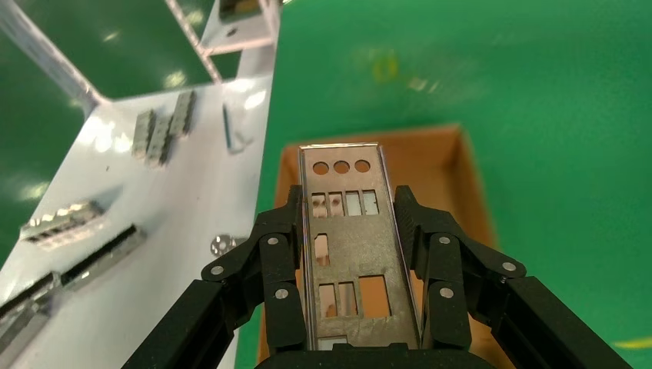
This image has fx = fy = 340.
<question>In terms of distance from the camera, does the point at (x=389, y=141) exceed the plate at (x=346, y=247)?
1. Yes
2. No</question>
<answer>1.</answer>
